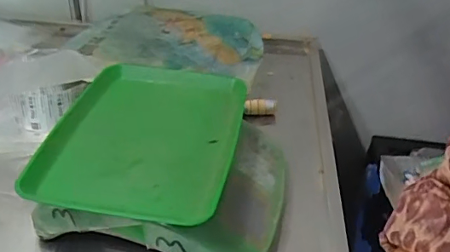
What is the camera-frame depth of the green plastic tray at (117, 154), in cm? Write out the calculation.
Opposite edges: (41, 142), (228, 173)
Real size across the view ≈ 24.2 cm
Size in the image = √((228 − 41)² + (173 − 142)²) = 190 px
Focal length ≈ 480 px
Distance from the camera = focal length × real size ÷ size in the image = 480 × 24.2 ÷ 190 = 61.1 cm
